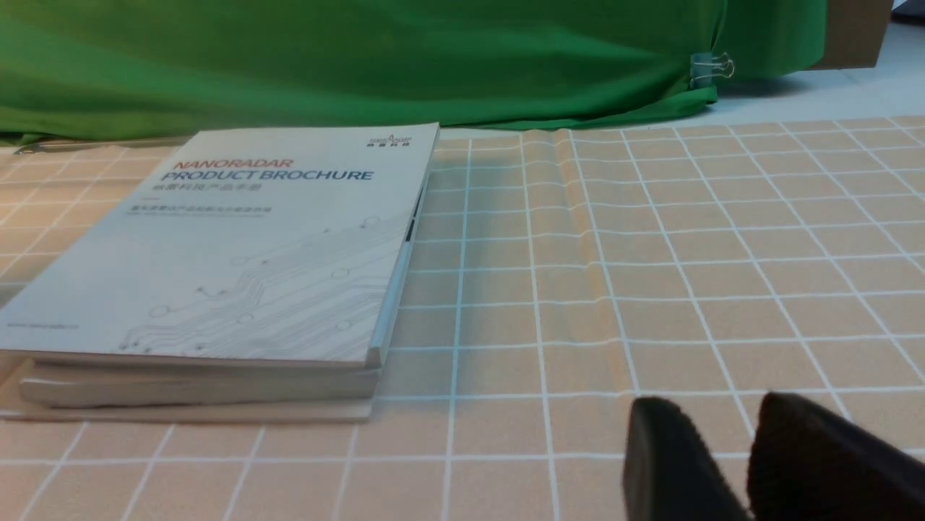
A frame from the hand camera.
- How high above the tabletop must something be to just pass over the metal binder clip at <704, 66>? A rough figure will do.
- 4 centimetres
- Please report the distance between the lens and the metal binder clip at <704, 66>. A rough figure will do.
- 58 centimetres
